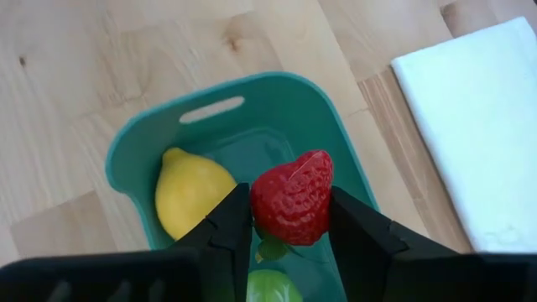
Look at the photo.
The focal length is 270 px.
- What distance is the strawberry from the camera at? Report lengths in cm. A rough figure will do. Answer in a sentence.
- The strawberry is at a depth of 9 centimetres.
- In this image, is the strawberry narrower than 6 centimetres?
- yes
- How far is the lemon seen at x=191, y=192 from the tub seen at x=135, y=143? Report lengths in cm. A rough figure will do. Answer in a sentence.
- The segment joining the lemon and the tub has a length of 3 centimetres.
